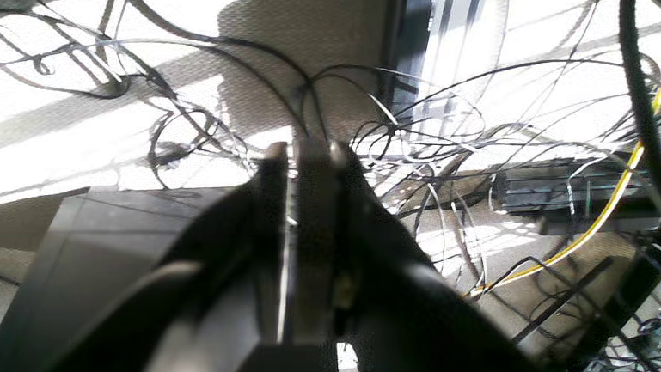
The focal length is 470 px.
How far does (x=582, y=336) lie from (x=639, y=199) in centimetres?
56.0

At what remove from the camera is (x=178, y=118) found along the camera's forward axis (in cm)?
73.7

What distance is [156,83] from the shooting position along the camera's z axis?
69.2 cm

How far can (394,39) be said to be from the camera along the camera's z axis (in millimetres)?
608

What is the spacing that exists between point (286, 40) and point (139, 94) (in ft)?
0.794

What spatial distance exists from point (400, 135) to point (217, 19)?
0.324 metres

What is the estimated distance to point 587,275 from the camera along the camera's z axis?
1.062 m

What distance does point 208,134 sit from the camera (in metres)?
0.759

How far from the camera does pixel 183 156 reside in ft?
2.580

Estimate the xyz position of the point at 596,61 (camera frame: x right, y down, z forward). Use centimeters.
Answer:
(37.9, -17.8, 70.3)

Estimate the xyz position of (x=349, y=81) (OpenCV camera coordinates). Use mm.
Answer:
(26, -154, 701)

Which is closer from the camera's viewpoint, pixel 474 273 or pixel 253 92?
pixel 253 92

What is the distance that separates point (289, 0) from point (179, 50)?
173 millimetres

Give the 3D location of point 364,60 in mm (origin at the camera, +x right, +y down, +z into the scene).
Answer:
(46, -178, 681)

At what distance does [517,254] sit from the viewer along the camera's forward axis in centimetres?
97.0

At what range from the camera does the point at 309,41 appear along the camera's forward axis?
25.99 inches

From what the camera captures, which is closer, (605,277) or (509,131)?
(509,131)

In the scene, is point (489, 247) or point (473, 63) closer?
point (473, 63)

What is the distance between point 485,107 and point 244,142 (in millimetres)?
383

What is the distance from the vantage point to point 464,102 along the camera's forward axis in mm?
719

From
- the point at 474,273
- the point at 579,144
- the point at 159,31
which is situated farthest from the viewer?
the point at 474,273

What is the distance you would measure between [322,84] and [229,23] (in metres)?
0.159

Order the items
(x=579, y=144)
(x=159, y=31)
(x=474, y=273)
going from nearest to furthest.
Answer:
1. (x=159, y=31)
2. (x=579, y=144)
3. (x=474, y=273)
